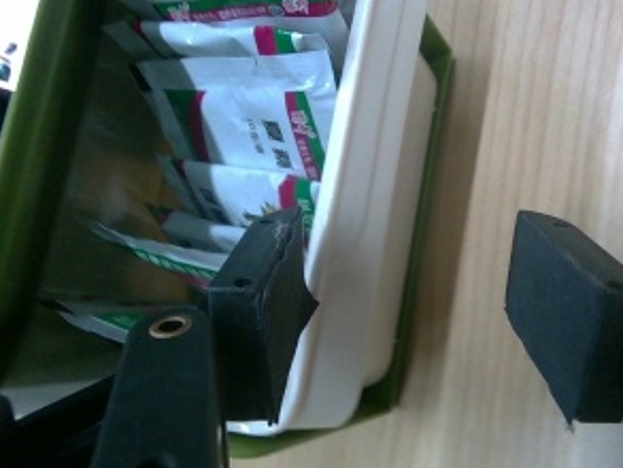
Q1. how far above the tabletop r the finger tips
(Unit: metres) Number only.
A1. 0.044

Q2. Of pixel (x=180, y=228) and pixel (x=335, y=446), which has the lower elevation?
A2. pixel (x=335, y=446)

